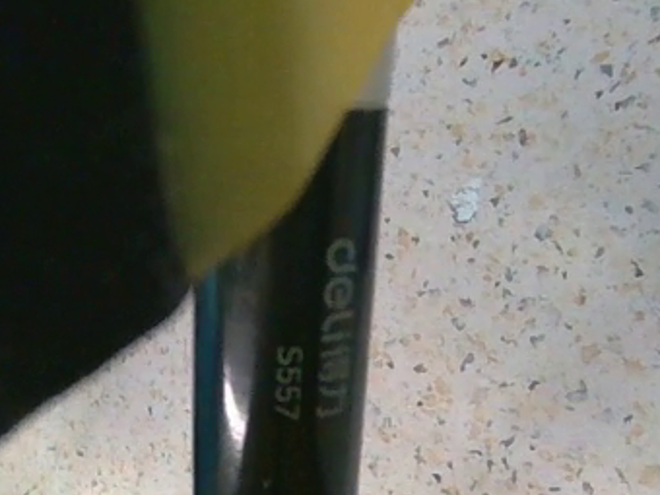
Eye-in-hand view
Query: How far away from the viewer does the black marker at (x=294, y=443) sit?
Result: 6 centimetres
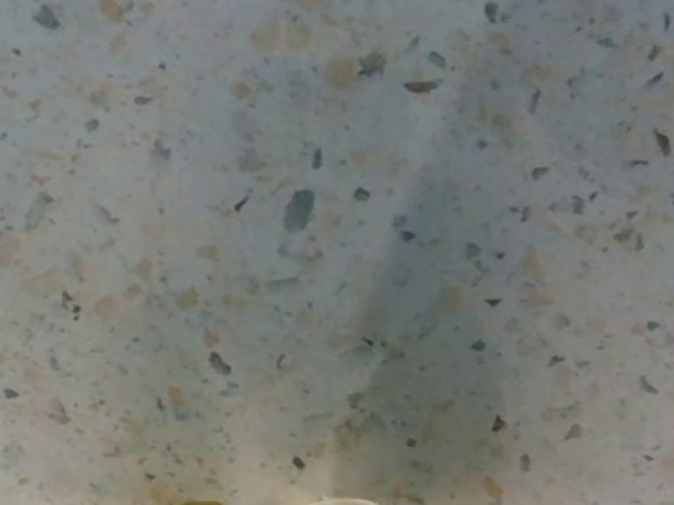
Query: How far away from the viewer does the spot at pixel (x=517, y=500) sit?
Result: 10 centimetres
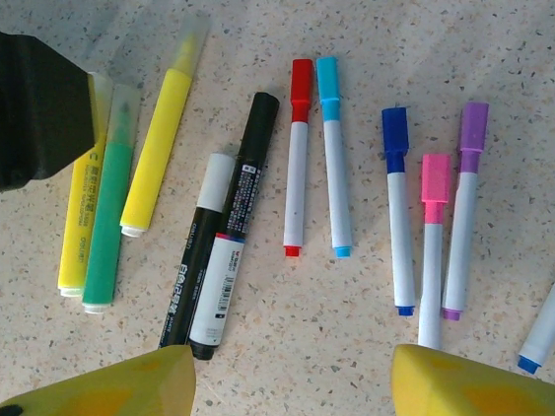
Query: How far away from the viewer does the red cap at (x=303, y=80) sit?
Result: 21 centimetres
